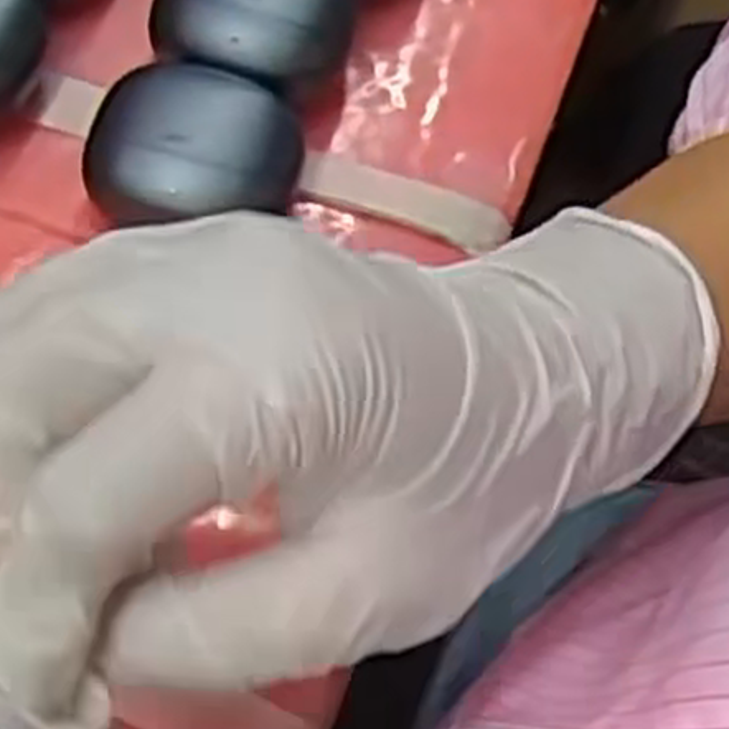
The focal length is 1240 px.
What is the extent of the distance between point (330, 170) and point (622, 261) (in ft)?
0.418

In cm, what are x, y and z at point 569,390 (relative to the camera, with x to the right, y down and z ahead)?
(3.6, 0.5, 22.7)

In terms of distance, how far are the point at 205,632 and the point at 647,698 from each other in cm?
8.0

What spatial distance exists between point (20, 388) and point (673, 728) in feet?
0.391

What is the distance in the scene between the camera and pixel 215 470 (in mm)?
180

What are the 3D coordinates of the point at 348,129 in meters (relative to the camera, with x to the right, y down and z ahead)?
(-0.005, -0.067, 0.370)

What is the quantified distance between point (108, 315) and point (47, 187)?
0.568 feet

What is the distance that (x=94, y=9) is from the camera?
374 mm

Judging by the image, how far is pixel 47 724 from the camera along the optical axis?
0.599 ft

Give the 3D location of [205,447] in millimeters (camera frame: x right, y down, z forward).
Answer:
(-23, 12, 178)

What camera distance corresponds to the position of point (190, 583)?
0.635 feet

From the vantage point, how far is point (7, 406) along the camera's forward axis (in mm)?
184

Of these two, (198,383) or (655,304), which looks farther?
(655,304)

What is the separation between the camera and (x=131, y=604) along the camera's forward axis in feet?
0.626

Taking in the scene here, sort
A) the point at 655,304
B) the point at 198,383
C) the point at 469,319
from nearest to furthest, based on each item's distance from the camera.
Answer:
1. the point at 198,383
2. the point at 469,319
3. the point at 655,304

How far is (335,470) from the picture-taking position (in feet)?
0.630

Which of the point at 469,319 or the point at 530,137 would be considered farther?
the point at 530,137

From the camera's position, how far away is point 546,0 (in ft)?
1.353

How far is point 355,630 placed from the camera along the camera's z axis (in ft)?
0.648

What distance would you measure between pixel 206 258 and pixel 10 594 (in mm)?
62

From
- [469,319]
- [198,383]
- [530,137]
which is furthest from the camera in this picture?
[530,137]

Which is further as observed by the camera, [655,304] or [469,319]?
[655,304]
